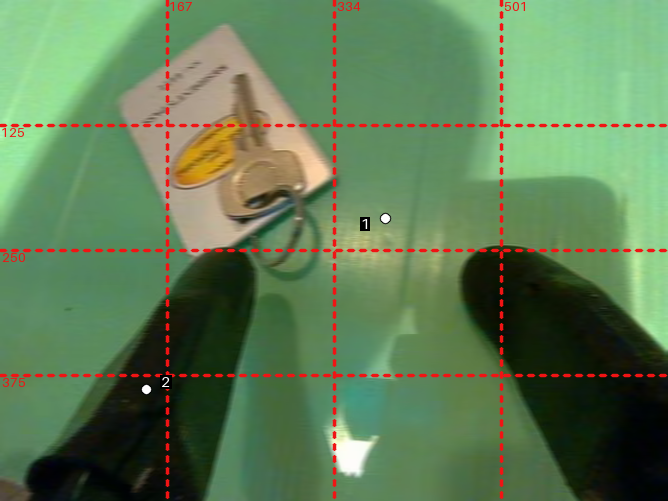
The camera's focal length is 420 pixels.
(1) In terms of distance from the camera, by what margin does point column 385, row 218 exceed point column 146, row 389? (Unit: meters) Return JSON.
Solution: {"estimate_m": 0.059}
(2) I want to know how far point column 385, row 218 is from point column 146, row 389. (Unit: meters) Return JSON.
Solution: {"estimate_m": 0.076}
